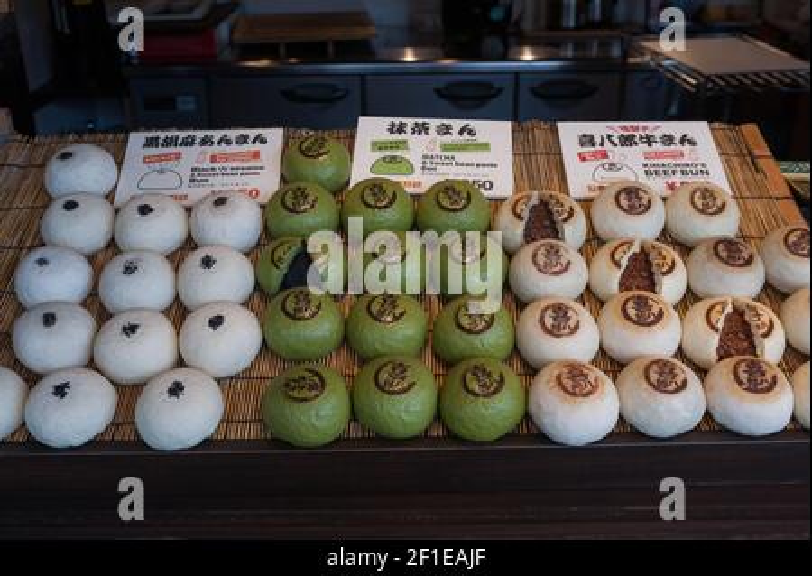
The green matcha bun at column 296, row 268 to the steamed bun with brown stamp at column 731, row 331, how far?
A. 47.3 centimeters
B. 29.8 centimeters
A

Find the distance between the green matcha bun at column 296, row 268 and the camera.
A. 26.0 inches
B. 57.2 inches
B

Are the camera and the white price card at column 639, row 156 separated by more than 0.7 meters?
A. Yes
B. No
A

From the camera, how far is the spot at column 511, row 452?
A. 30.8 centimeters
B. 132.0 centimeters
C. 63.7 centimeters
B

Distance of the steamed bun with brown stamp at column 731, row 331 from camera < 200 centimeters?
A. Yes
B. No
A

